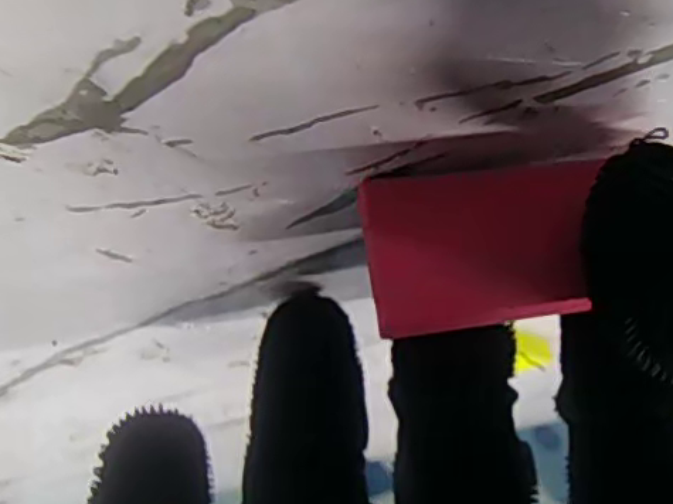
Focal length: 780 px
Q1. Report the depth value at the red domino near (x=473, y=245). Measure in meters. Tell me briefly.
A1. About 0.101m.

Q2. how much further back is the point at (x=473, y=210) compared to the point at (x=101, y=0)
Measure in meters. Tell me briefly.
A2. Depth difference is 0.034m.

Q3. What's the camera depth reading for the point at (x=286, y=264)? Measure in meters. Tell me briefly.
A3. Around 0.128m.

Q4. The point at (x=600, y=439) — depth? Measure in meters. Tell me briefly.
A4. Looks like 0.112m.

